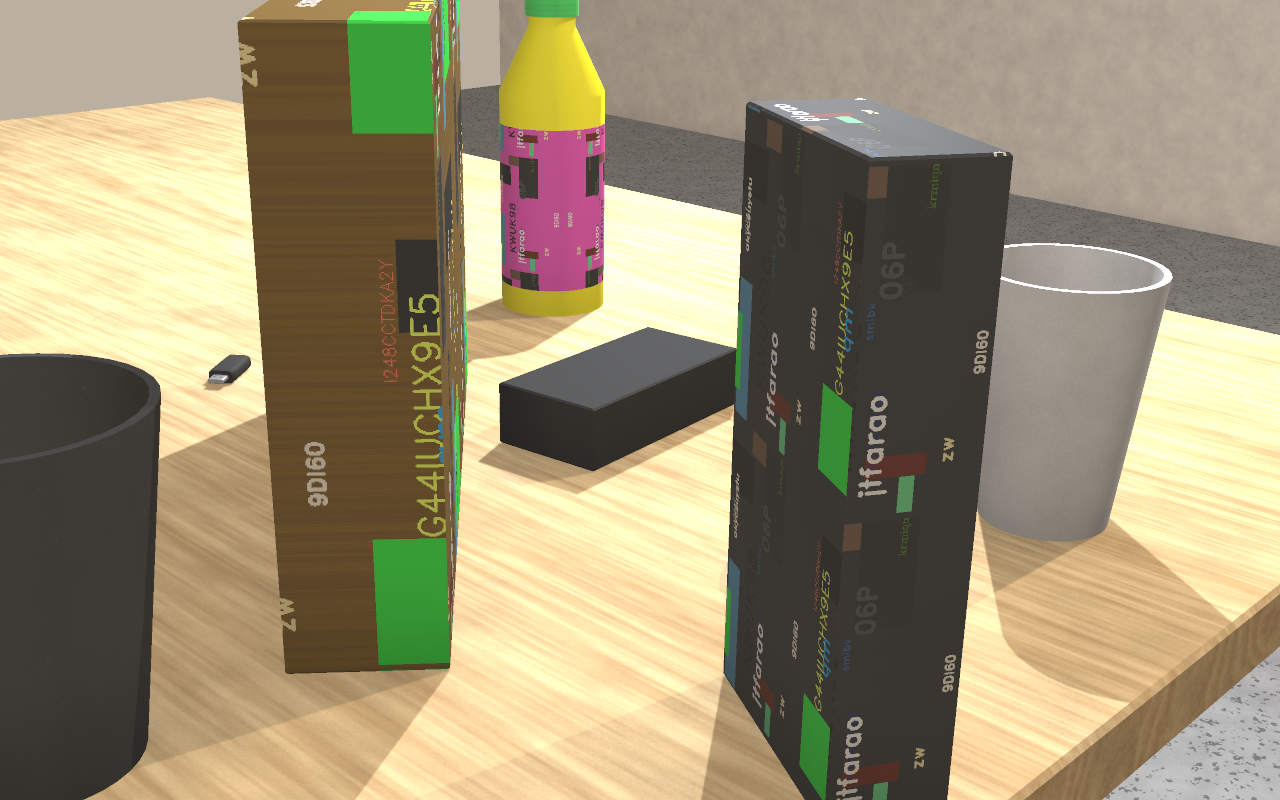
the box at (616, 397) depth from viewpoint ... 0.65 meters
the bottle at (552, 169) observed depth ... 0.83 meters
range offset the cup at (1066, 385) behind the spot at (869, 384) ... 0.19 meters
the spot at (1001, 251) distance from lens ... 0.37 meters
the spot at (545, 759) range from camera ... 0.44 meters
